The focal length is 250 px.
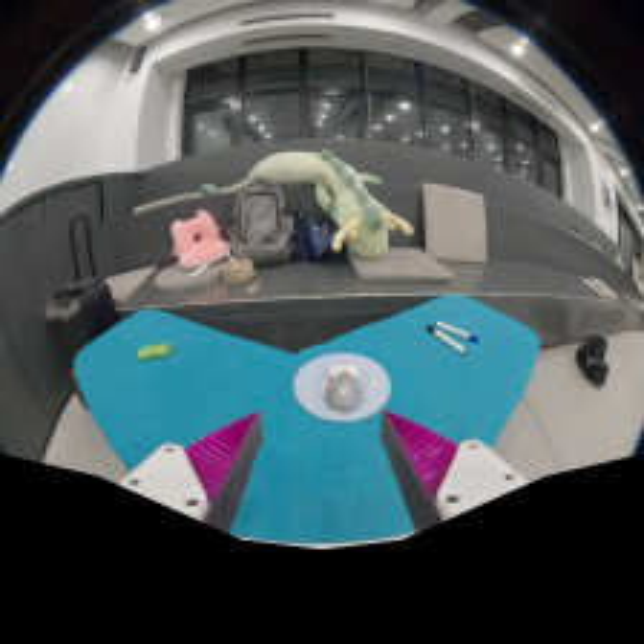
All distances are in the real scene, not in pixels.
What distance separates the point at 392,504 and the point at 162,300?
1080 mm

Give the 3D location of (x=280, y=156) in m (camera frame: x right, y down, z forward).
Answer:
(-0.252, -0.981, 1.256)

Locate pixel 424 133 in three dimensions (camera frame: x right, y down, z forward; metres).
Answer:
(1.236, -2.279, 2.219)

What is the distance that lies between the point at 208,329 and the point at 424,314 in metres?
0.690

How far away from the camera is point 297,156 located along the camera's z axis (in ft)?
3.954

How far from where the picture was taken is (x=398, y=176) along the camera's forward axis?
1.683 metres

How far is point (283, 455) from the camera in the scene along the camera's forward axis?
36.5 cm

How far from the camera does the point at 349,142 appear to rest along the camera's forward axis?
1550 mm

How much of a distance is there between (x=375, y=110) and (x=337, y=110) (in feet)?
1.447

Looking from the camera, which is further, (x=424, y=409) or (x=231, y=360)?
(x=231, y=360)

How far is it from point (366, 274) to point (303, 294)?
0.940 feet

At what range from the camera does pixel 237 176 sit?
5.318ft

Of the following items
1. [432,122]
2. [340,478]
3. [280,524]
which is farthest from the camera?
[432,122]

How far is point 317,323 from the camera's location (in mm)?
954

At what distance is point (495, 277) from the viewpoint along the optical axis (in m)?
1.132

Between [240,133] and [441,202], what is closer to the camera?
[441,202]

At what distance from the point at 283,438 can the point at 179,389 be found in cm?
27.5

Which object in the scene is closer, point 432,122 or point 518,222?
point 518,222

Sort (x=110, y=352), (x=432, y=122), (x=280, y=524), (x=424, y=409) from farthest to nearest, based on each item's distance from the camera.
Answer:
1. (x=432, y=122)
2. (x=110, y=352)
3. (x=424, y=409)
4. (x=280, y=524)

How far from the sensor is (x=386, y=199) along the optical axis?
1.288 meters

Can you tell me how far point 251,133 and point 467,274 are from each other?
8.754 ft

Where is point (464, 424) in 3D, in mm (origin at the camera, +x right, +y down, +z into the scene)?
(274, 199, 401)

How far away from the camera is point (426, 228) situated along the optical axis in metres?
1.301
